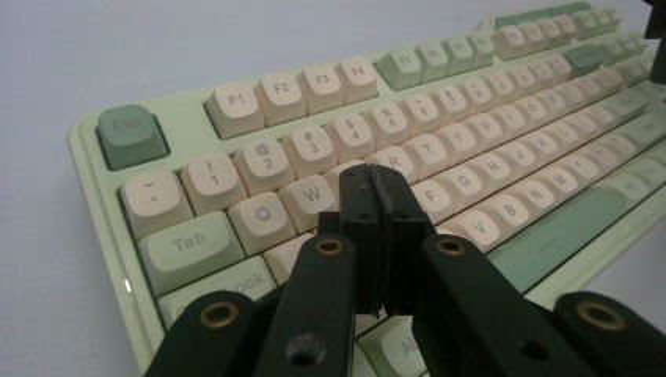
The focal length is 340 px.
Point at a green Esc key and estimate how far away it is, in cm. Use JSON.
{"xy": [131, 135], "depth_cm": 11.0}
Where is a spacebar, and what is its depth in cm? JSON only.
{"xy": [537, 250], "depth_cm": 13.1}
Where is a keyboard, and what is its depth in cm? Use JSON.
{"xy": [509, 110], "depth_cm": 17.0}
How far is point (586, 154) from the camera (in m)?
0.170
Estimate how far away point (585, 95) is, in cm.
19.7
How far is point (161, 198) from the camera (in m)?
0.103
